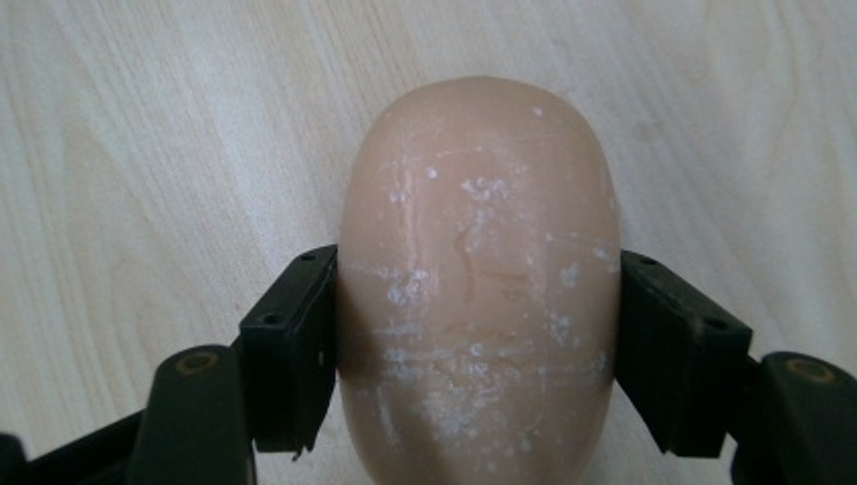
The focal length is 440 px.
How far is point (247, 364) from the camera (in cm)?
6.6
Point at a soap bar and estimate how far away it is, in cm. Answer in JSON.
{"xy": [478, 279], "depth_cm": 7.2}
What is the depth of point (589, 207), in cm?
7.7
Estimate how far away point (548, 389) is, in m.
0.074
